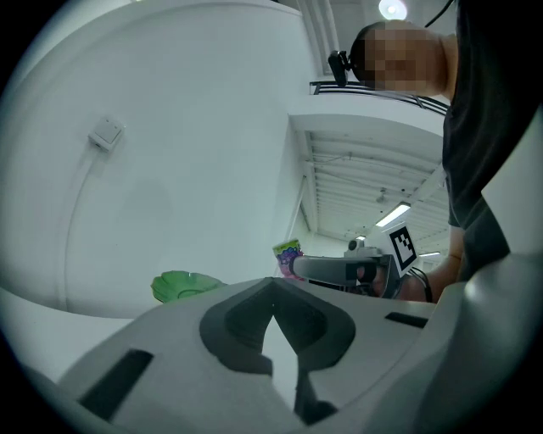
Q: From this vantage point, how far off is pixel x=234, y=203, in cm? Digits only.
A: 75.6
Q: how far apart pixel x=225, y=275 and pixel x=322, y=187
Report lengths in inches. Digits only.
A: 98.1
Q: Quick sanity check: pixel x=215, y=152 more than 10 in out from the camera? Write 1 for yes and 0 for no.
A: 1
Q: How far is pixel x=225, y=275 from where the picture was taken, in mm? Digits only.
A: 792
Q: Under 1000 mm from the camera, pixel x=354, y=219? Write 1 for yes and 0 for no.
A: 0
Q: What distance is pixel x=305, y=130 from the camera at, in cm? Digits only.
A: 129.3
